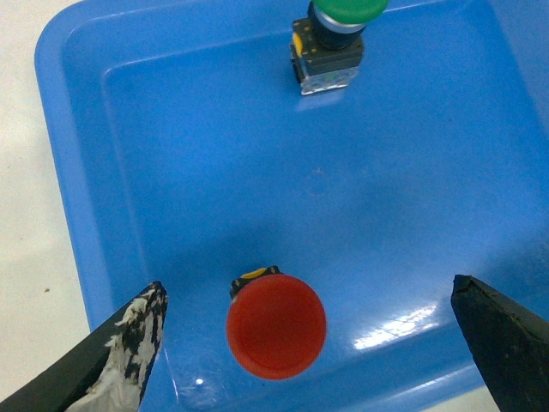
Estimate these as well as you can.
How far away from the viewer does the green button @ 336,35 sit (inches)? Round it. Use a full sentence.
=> The estimated depth of the green button @ 336,35 from the camera is 7 in.
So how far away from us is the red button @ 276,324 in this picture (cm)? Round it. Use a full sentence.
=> From the viewpoint of this photo, the red button @ 276,324 is 13 cm away.
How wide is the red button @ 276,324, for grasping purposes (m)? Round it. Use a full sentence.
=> The red button @ 276,324 has a width of 0.04 m.
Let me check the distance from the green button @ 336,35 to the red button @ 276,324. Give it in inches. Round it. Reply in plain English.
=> Straight-line distance, the green button @ 336,35 to the red button @ 276,324: 6 in.
